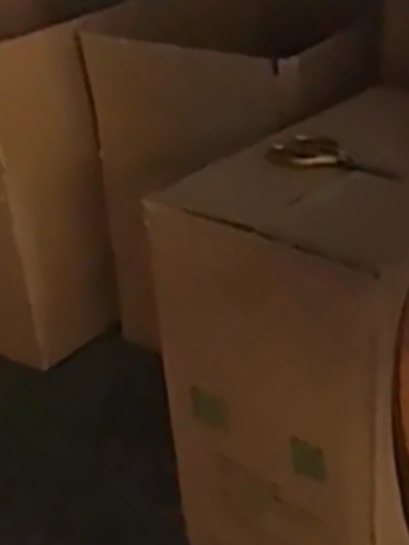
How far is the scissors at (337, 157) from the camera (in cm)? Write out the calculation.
Edge pixels: (270, 160), (399, 176)
Real span parallel to the image plane ≈ 18.4 cm
Span in the image = sqrt((399 - 270)^2 + (176 - 160)^2) = 130 px
Focal length ≈ 1010 px
Depth = focal length * real span / span in the image = 1010 * 18.4 / 130 = 143.0 cm
